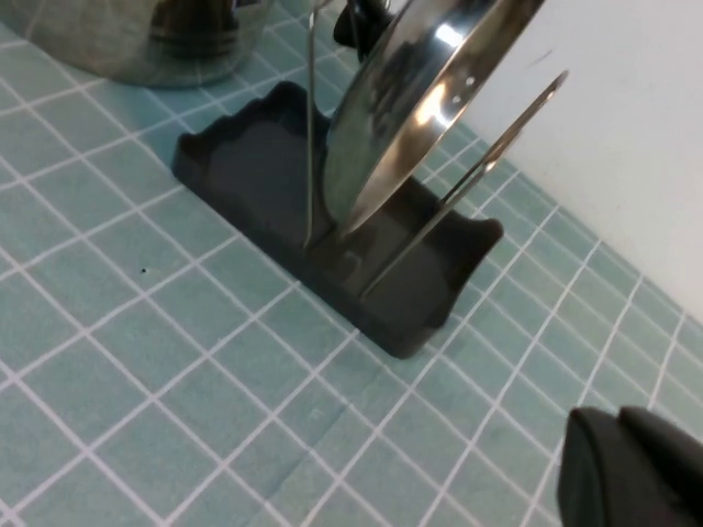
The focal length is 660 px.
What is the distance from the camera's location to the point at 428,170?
1.815 feet

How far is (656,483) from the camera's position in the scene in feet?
0.293

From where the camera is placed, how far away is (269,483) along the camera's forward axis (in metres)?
0.330

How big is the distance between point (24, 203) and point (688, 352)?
50.2 centimetres

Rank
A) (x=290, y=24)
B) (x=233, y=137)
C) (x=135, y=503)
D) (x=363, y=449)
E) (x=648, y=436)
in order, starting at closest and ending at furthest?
(x=648, y=436) < (x=135, y=503) < (x=363, y=449) < (x=233, y=137) < (x=290, y=24)

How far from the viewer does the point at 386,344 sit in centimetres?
40.6

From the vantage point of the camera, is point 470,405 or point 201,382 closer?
point 201,382

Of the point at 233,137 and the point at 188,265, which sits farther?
the point at 233,137

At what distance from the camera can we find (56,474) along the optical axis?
11.58 inches

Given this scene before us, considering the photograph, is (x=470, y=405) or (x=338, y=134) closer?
(x=338, y=134)

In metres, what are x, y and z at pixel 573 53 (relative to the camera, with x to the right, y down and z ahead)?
(0.184, -0.185, 0.553)

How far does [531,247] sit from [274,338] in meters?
0.260

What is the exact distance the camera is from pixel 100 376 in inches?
12.92

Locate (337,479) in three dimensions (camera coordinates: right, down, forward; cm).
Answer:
(-0.6, 10.4, 34.6)

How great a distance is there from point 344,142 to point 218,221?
0.387ft

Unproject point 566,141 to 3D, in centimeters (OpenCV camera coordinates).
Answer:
(19.0, -12.0, 58.7)

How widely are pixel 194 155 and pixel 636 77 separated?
1.155 ft

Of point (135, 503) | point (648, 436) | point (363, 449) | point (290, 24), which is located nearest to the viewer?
point (648, 436)

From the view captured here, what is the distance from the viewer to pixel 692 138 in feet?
1.740

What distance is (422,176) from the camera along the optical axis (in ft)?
1.790

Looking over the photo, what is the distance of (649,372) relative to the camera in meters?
0.514

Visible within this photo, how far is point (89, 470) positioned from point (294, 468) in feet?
0.319

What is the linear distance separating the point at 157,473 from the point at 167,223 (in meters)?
0.155
